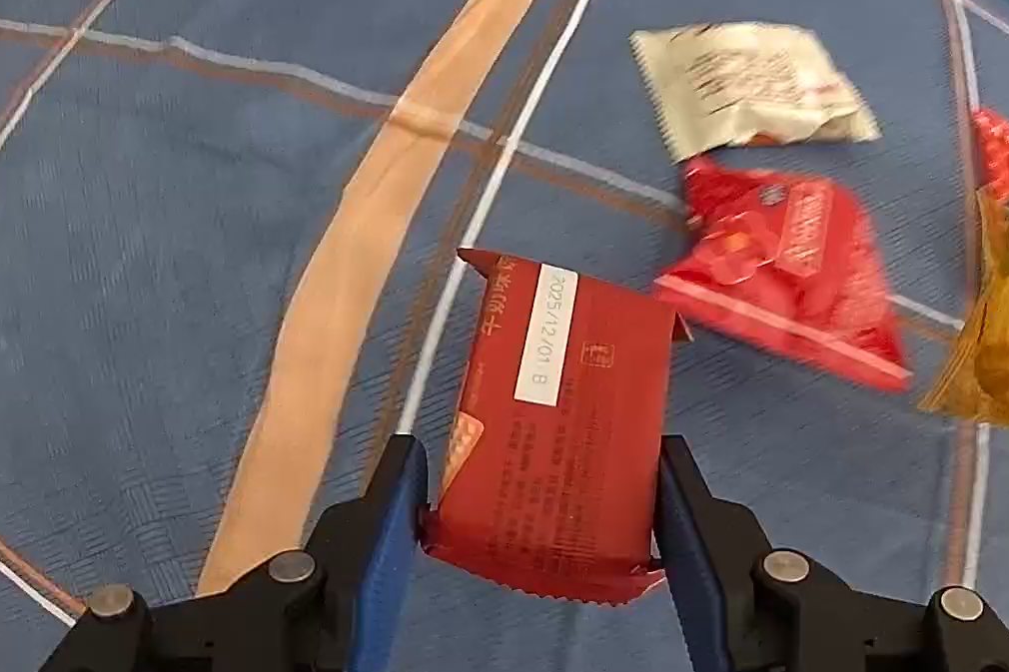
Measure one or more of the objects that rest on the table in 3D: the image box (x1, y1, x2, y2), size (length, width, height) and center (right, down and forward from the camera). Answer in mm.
1. white snack packet: [631, 22, 880, 161], [84, 59, 17], [97, -97, 207] mm

